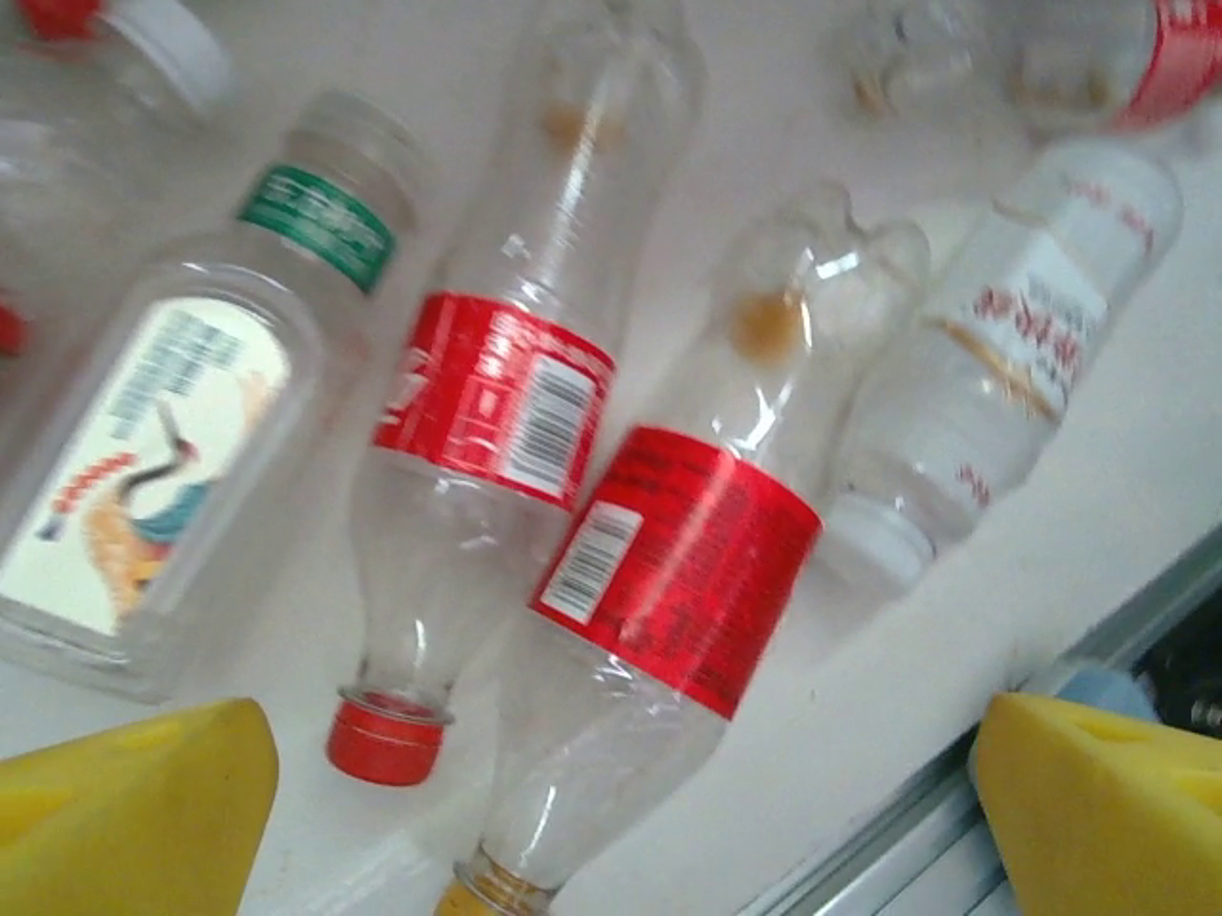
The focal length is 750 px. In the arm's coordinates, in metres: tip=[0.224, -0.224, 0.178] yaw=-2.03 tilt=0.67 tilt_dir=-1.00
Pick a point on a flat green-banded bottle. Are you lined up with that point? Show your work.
Flat green-banded bottle: at (172, 458)
Where the gripper would land if it went straight down: (456, 631)
Gap right in the image ≈ -0.067 m
Gap up in the image ≈ 0.044 m
Image right, in the arm's axes = (cos(yaw), sin(yaw)) = (cos(-2.03), sin(-2.03)) = (-0.443, -0.896)
Image up, in the arm's axes = (-sin(yaw), cos(yaw)) = (0.896, -0.443)
Move = gap right × image right + gap up × image up = -0.067 × (-0.443, -0.896) + 0.044 × (0.896, -0.443) = (0.069, 0.041) m
Target = tip + move = (0.224, -0.224) + (0.069, 0.041) = (0.293, -0.183) m
Distance to move = √(0.069² + 0.041²) = 0.080 m
Lined up (within 0.02 m)? 0.080 ≥ 0.02, so no
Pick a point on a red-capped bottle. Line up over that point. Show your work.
Red-capped bottle: at (487, 439)
Where the gripper would land if it went straight down: (456, 631)
Gap right in the image ≈ 0.003 m
Gap up in the image ≈ 0.051 m
Image right, in the arm's axes = (cos(yaw), sin(yaw)) = (cos(-2.03), sin(-2.03)) = (-0.443, -0.896)
Image up, in the arm's axes = (-sin(yaw), cos(yaw)) = (0.896, -0.443)
Move = gap right × image right + gap up × image up = 0.003 × (-0.443, -0.896) + 0.051 × (0.896, -0.443) = (0.044, -0.025) m
Target = tip + move = (0.224, -0.224) + (0.044, -0.025) = (0.268, -0.249) m
Distance to move = √(0.044² + (-0.025)²) = 0.051 m
Lined up to begin with (within 0.02 m)? 0.051 ≥ 0.02, so no
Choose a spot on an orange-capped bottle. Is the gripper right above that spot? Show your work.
Orange-capped bottle: at (669, 592)
Where the gripper would land if it went straight down: (456, 631)
Gap right in the image ≈ 0.051 m
Gap up in the image ≈ 0.011 m
Image right, in the arm's axes = (cos(yaw), sin(yaw)) = (cos(-2.03), sin(-2.03)) = (-0.443, -0.896)
Image up, in the arm's axes = (-sin(yaw), cos(yaw)) = (0.896, -0.443)
Move = gap right × image right + gap up × image up = 0.051 × (-0.443, -0.896) + 0.011 × (0.896, -0.443) = (-0.013, -0.051) m
Target = tip + move = (0.224, -0.224) + (-0.013, -0.051) = (0.211, -0.275) m
Distance to move = √((-0.013)² + (-0.051)²) = 0.053 m
Lined up (within 0.02 m)? 0.053 ≥ 0.02, so no
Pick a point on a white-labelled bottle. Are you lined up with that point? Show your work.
White-labelled bottle: at (993, 363)
Where the gripper would land if it went straight down: (456, 631)
Gap right in the image ≈ 0.177 m
Gap up in the image ≈ 0.083 m
Image right, in the arm's axes = (cos(yaw), sin(yaw)) = (cos(-2.03), sin(-2.03)) = (-0.443, -0.896)
Image up, in the arm's axes = (-sin(yaw), cos(yaw)) = (0.896, -0.443)
Move = gap right × image right + gap up × image up = 0.177 × (-0.443, -0.896) + 0.083 × (0.896, -0.443) = (-0.004, -0.195) m
Target = tip + move = (0.224, -0.224) + (-0.004, -0.195) = (0.220, -0.419) m
Distance to move = √((-0.004)² + (-0.195)²) = 0.195 m
Lined up (within 0.02 m)? 0.195 ≥ 0.02, so no
